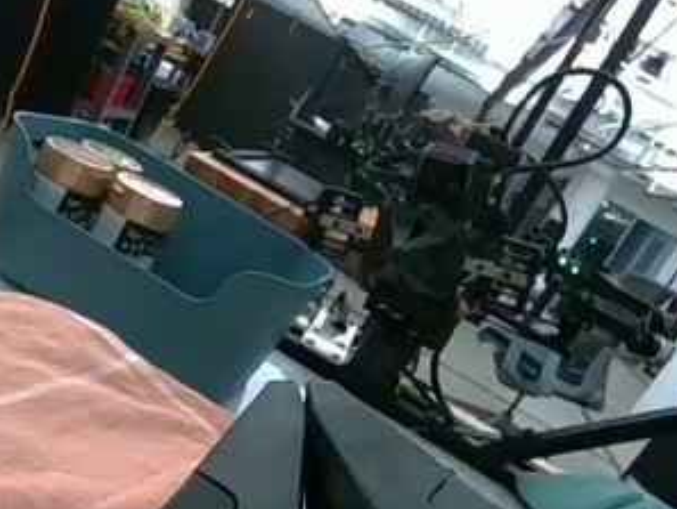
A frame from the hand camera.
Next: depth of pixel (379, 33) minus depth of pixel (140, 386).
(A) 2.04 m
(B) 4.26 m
B
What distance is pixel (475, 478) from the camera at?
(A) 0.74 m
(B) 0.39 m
A
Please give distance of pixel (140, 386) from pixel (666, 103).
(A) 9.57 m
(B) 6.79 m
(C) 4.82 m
C
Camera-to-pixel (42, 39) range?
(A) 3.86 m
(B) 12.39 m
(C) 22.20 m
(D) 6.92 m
A
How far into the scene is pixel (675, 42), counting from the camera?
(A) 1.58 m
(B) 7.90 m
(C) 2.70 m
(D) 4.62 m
D
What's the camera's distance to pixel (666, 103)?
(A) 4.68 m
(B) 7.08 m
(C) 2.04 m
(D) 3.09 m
A
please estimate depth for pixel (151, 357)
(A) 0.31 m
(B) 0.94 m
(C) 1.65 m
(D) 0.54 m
D
